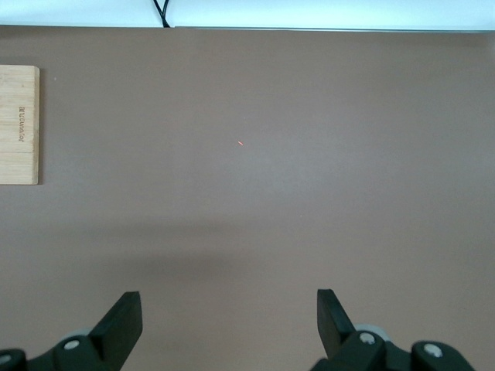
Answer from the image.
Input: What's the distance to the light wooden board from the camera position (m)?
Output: ~0.594 m
